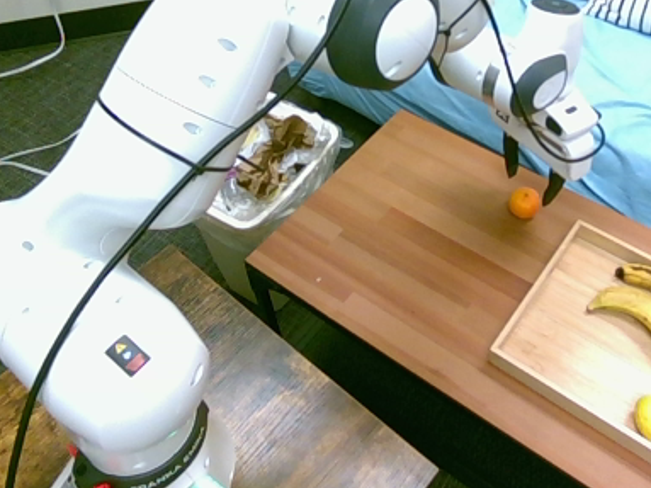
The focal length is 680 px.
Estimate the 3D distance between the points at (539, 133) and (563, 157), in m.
0.056
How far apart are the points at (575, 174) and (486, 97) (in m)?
0.203
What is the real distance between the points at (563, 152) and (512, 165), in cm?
16.3
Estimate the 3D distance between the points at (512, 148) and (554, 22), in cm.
29.3
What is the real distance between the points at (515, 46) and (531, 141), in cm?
22.0
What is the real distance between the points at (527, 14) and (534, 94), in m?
0.120
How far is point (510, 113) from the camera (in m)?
0.908
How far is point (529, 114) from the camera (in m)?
0.907
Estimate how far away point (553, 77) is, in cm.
88.5
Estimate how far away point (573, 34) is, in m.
0.918
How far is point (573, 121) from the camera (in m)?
0.976
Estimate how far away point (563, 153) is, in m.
1.015
